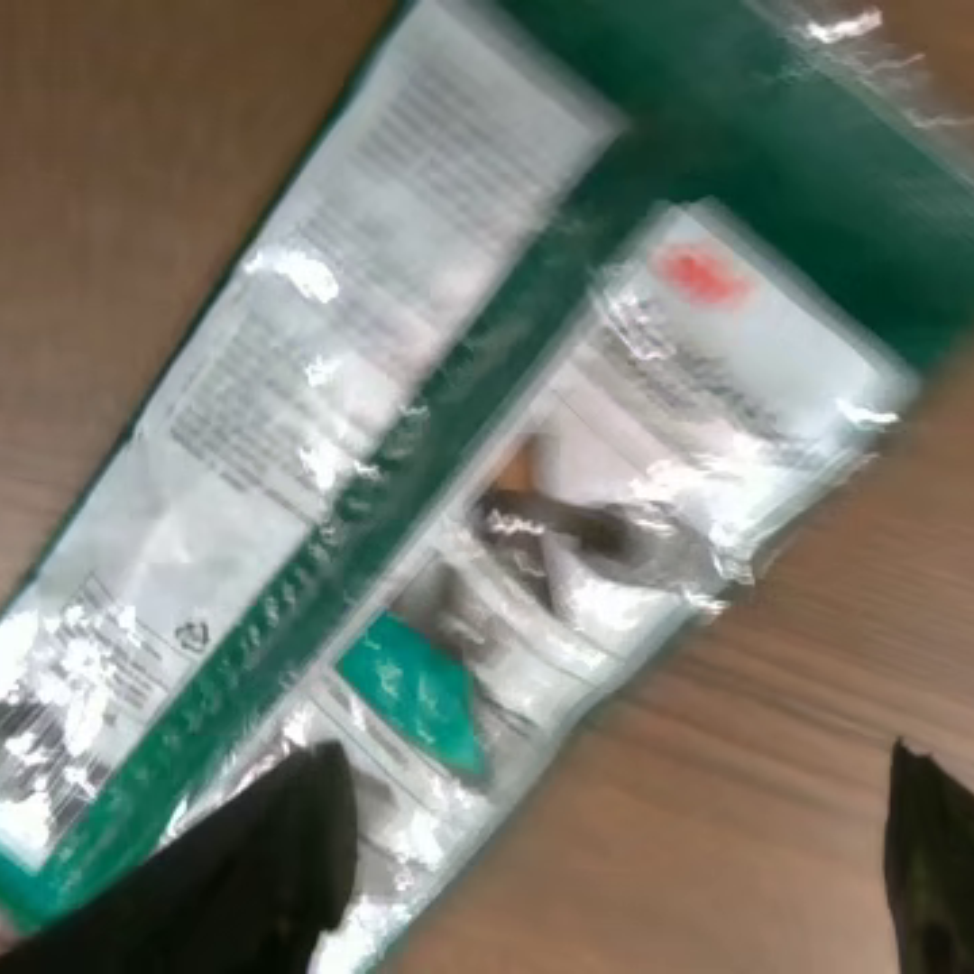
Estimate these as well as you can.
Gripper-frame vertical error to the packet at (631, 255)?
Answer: 4 centimetres up
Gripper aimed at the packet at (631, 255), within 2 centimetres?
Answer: No
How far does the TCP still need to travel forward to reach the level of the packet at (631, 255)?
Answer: 12 centimetres
